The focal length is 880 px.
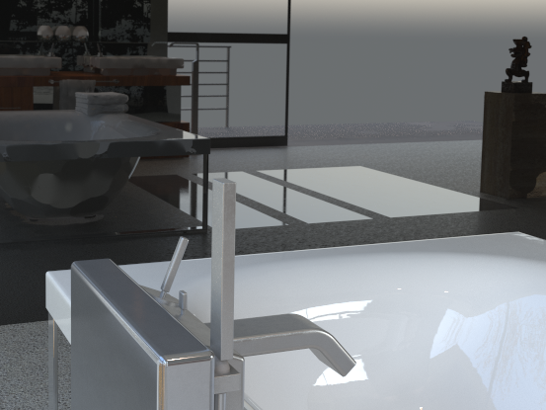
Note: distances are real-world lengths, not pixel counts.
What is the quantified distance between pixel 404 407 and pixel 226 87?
1.60m

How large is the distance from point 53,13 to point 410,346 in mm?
1707

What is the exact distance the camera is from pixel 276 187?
11.5 ft

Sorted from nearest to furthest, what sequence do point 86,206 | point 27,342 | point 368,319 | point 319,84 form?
point 368,319, point 27,342, point 86,206, point 319,84

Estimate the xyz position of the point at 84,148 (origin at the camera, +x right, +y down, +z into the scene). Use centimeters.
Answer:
(-68, -20, 312)

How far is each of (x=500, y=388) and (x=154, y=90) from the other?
5.54ft

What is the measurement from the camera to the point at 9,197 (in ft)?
9.97

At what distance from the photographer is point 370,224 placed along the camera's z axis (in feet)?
12.2

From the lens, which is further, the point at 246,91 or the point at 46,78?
the point at 246,91

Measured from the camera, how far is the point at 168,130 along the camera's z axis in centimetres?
325

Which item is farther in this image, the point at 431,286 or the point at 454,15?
the point at 454,15

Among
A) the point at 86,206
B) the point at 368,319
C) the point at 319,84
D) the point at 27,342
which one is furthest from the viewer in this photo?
the point at 319,84

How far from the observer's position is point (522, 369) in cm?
208

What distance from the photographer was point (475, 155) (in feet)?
12.7

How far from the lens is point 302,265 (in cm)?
210

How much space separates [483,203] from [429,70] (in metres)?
0.66

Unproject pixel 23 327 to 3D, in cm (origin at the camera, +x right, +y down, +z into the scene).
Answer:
(-89, 43, 310)

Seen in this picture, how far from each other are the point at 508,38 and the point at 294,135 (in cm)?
111

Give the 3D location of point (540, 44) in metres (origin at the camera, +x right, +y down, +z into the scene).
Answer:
(1.19, -0.71, 3.94)

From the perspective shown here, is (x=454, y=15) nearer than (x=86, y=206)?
No

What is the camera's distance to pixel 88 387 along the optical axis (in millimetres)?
1153

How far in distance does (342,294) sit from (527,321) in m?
0.43

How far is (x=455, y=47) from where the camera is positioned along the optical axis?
3743mm
